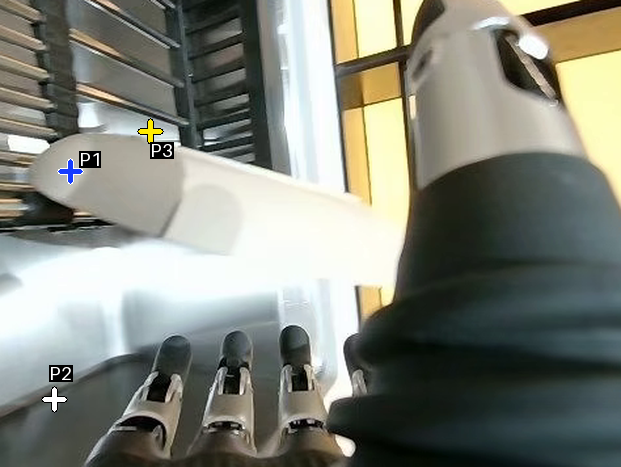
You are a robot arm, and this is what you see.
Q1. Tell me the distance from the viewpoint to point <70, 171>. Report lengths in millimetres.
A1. Around 132 millimetres.

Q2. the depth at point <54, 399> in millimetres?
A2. It's about 326 millimetres away.

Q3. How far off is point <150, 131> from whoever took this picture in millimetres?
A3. Point <150, 131> sits about 316 millimetres away.

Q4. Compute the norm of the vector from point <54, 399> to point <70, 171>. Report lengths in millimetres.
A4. Best guess: 294 millimetres.

